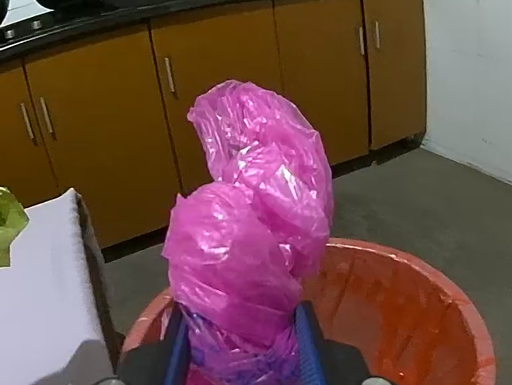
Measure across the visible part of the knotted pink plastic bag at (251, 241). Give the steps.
Actual span ≈ 4.7 cm
Opposite edges: (169, 227), (321, 254)
Span in pixels = √((321 - 169)² + (254 - 227)²) = 154 px
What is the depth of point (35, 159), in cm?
104.6
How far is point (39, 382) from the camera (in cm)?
25.7
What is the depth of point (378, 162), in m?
1.650
